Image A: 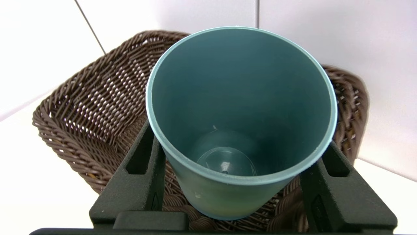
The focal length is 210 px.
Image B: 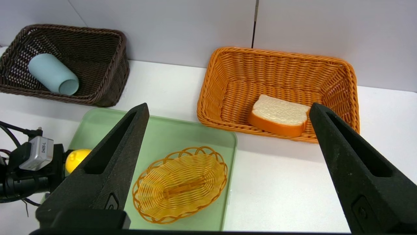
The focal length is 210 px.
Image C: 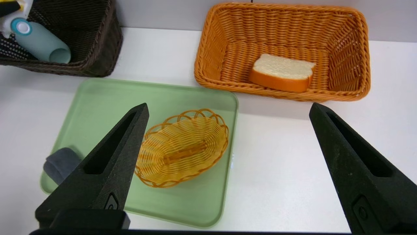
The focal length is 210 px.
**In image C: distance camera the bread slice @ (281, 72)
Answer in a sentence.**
The z-distance from the camera to the bread slice @ (281, 72) is 353 mm.

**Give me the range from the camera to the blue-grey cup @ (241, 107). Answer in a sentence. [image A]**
The blue-grey cup @ (241, 107) appears at a camera distance of 138 mm.

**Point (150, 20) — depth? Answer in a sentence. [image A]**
As far as I can tell, point (150, 20) is 314 mm from the camera.

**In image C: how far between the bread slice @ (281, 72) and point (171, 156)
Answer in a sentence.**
Point (171, 156) lies at a distance from the bread slice @ (281, 72) of about 251 mm.

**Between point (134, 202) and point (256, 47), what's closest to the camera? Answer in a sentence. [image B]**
From the camera's viewpoint, the closer of point (134, 202) and point (256, 47) is point (134, 202).

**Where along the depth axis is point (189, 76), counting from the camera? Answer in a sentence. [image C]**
The camera sees point (189, 76) at a depth of 489 mm.

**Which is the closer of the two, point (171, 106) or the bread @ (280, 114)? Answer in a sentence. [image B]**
Comparing how far point (171, 106) and the bread @ (280, 114) are from the camera, the nearer is the bread @ (280, 114).

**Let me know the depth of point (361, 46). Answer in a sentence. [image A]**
The depth of point (361, 46) is 167 mm.

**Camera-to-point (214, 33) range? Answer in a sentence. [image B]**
Looking through the camera, point (214, 33) is about 455 mm away.

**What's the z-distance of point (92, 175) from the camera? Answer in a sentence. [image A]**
The distance between the lens and point (92, 175) is 166 mm.

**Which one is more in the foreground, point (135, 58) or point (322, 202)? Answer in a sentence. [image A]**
Of point (135, 58) and point (322, 202), the camera is closer to point (322, 202).

